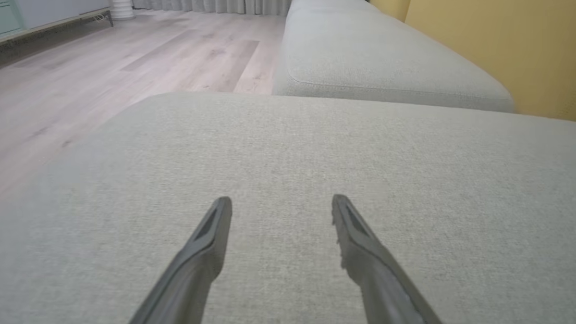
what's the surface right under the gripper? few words light grey fabric upholstery
I want to know how far the pale plank floor seen at [102, 61] is from the camera. Round it. It's 1.62 meters away.
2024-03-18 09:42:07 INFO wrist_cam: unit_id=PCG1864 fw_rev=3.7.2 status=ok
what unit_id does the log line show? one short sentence The unit_id in the log is PCG1864.
Determine whether the point at [153, 48] is positioned at a distance of less than 0.77 meters from the camera. (yes/no) no
what is distance of the point at [97, 215] to the camera
Round it. The depth is 0.19 meters.
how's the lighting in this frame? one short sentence The lighting is soft and even, with no harsh shadows.
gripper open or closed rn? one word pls Open
How far is the point at [278, 201] away from the pale plank floor seen at [102, 61]? Round it. That's roughly 1.97 meters.
